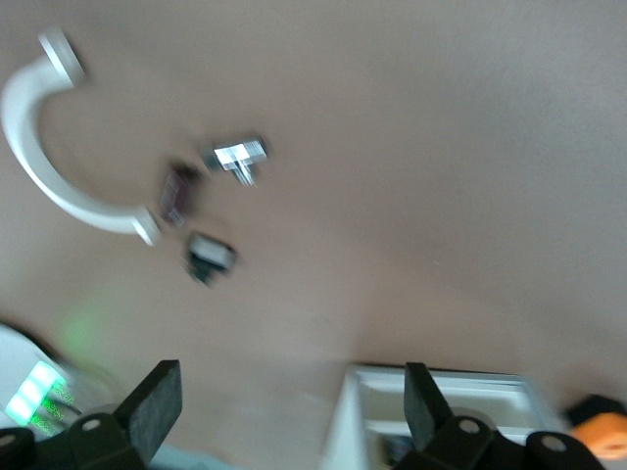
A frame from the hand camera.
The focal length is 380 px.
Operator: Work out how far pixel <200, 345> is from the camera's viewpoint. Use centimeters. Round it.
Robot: 56 cm.
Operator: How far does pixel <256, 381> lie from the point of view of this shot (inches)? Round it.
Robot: 24 in.
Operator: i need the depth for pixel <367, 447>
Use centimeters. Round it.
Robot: 49 cm.
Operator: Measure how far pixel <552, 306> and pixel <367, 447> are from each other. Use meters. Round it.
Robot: 0.31 m.
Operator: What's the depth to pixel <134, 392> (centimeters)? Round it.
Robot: 12 cm.
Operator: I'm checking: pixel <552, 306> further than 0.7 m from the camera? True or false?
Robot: False.
